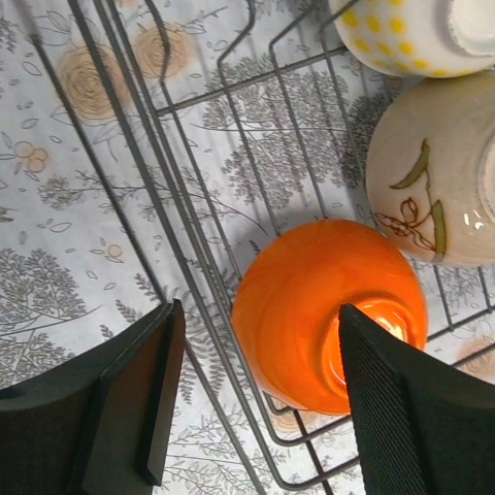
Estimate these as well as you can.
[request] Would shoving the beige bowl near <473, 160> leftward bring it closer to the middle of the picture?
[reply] Yes.
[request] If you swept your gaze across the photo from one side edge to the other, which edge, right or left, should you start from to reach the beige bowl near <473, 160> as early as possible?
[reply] Right.
